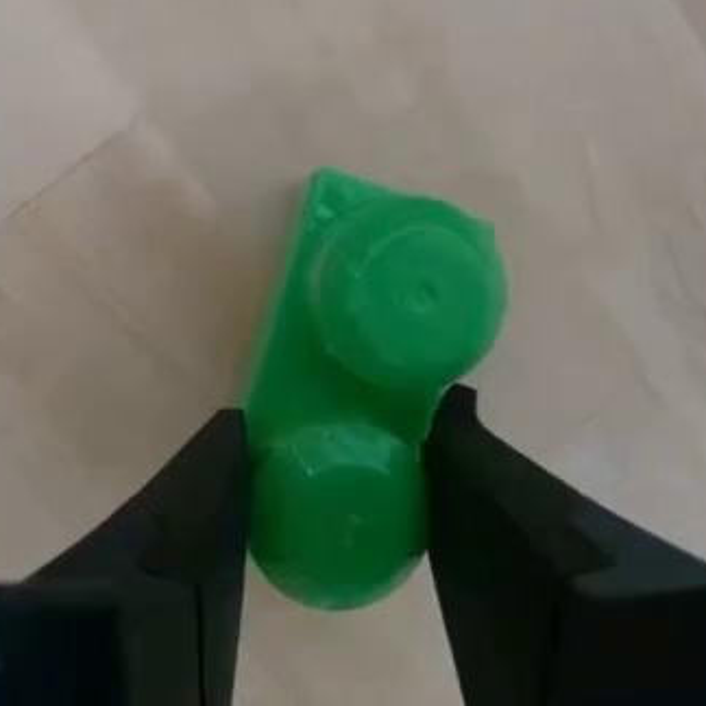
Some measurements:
need width of the green block
(Unit: mm) 27 millimeters.
So how far away from us is the green block in this picture? (Unit: mm) 101 millimeters.
Actual length of the green block, please. (Unit: mm) 57 millimeters.
